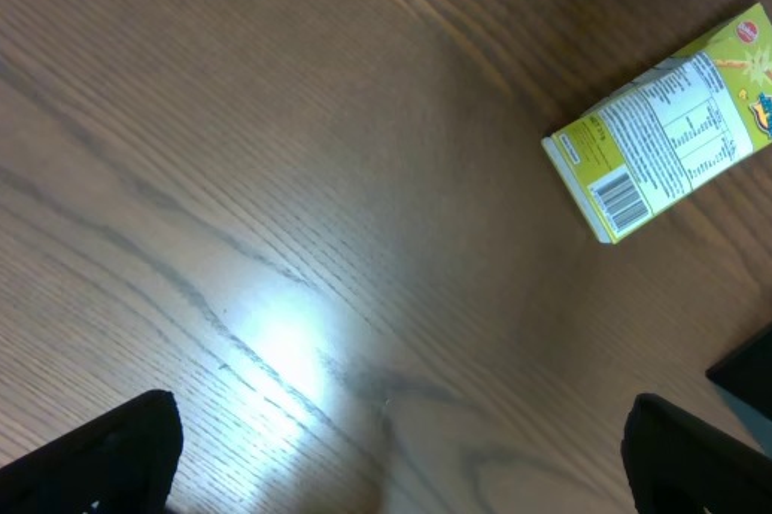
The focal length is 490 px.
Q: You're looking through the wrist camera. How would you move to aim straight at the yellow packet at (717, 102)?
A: About 192 mm to the right and 24 mm up.
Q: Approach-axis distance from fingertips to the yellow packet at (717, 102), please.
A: 226 mm.
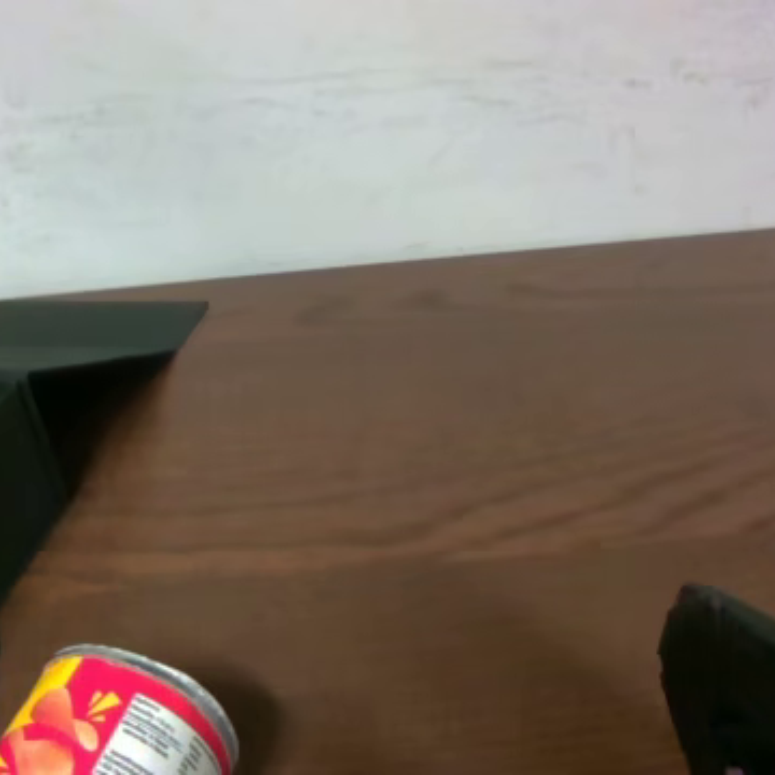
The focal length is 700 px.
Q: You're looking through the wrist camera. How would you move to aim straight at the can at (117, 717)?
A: About 55 mm to the left and 90 mm down.
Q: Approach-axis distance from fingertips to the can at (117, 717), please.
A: 63 mm.
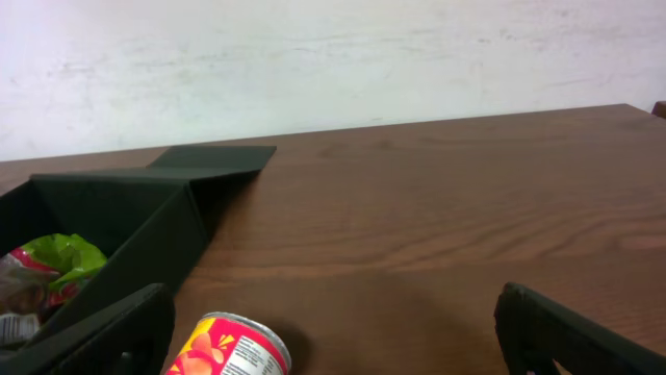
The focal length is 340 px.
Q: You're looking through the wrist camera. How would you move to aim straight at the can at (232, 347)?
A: About 55 mm to the left and 91 mm down.
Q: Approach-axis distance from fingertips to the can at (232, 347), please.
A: 63 mm.
